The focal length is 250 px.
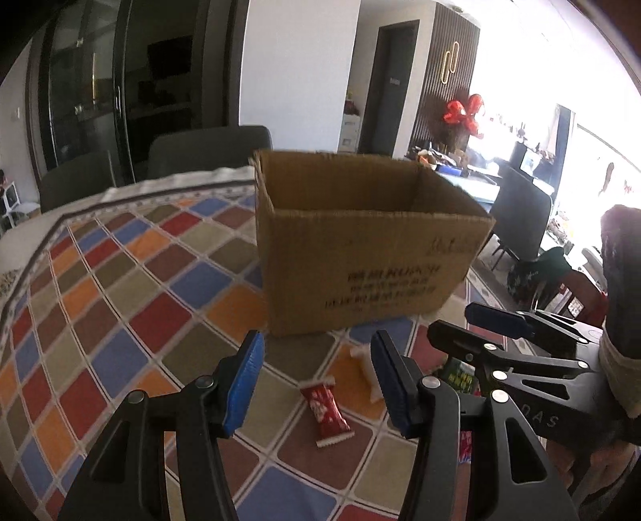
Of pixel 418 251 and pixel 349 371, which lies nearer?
pixel 418 251

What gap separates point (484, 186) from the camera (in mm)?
2386

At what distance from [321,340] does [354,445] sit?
0.386 ft

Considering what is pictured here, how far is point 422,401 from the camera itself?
6.6 cm

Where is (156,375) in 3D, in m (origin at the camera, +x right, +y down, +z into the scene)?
(-0.166, 0.106, 0.198)

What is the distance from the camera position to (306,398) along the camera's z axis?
0.204 meters

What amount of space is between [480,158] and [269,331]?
3433mm

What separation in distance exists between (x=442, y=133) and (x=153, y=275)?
113.83 inches

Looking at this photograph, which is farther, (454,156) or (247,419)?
(454,156)

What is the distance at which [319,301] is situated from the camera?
21.9 centimetres

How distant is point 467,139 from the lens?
2084mm

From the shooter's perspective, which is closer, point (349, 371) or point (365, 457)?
point (365, 457)

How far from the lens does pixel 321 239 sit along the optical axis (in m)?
0.169

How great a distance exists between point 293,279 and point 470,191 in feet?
9.796

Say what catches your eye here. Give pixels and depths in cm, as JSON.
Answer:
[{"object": "checkered counter", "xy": [120, 300], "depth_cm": 25.4}, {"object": "red snack packet", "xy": [326, 415], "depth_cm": 18.3}]

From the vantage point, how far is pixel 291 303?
0.213 m

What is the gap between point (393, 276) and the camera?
0.220 metres

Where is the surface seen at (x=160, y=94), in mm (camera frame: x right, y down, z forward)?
(-2056, -2327, 2097)
